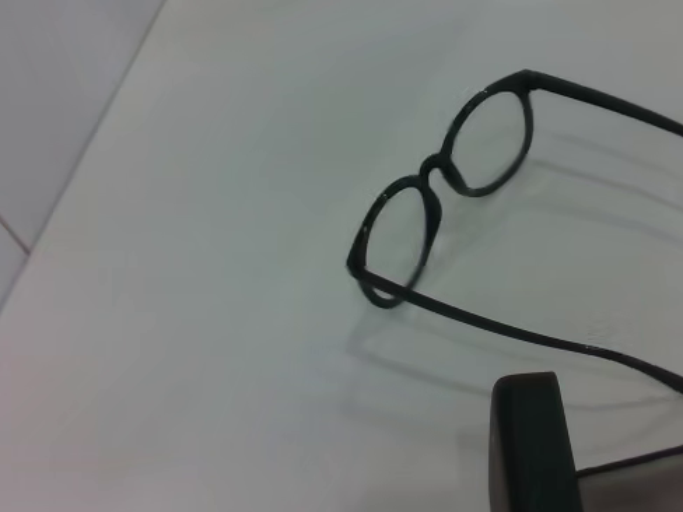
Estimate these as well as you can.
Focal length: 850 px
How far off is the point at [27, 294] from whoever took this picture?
Around 0.514 meters.

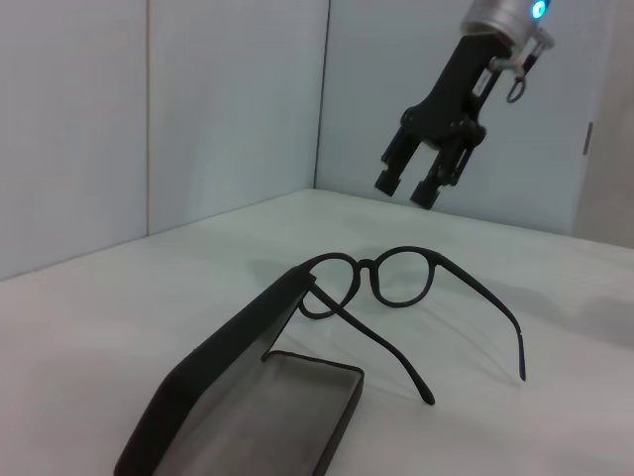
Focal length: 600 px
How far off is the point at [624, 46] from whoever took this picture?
Around 0.791 meters.

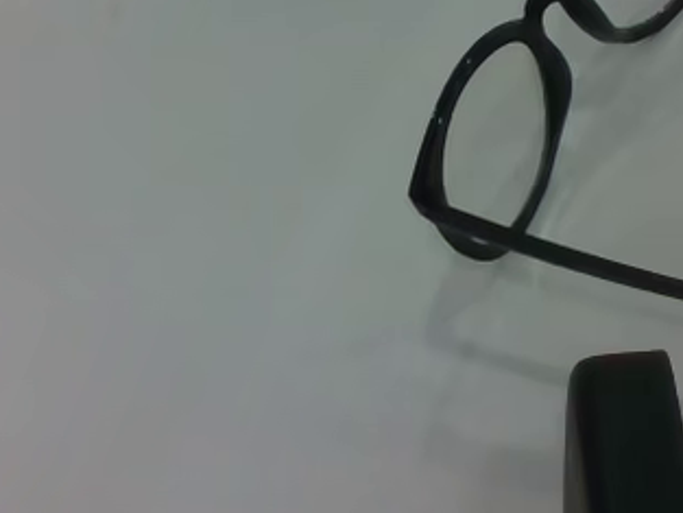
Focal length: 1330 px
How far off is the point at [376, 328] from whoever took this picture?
Around 0.368 meters.

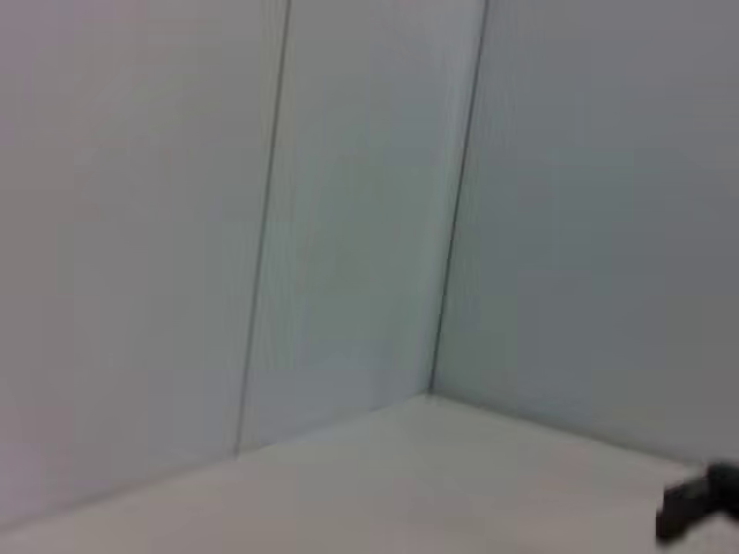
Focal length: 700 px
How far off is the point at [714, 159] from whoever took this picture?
Around 0.788 meters.

